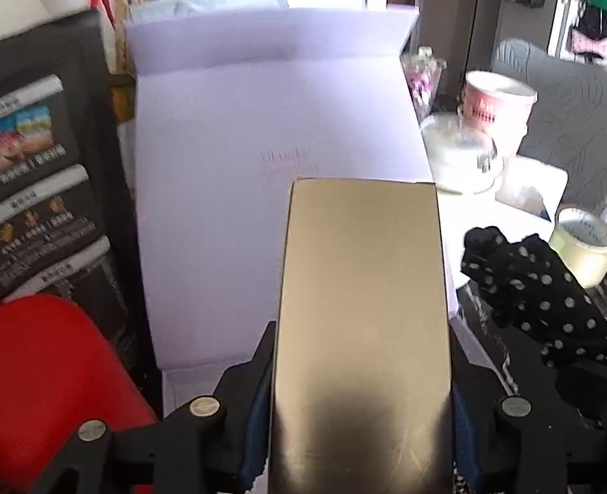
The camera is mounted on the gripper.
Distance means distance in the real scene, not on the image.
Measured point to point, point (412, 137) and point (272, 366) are 24.9 centimeters apart.
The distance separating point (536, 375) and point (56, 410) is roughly 35.3 centimeters.
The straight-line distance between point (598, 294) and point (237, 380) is 44.8 centimeters.
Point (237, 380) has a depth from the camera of 9.1 centimeters.
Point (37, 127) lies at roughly 17.5 centimeters from the camera.
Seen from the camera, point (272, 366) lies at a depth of 9.6 centimeters.
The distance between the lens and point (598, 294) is 35.8 centimeters.
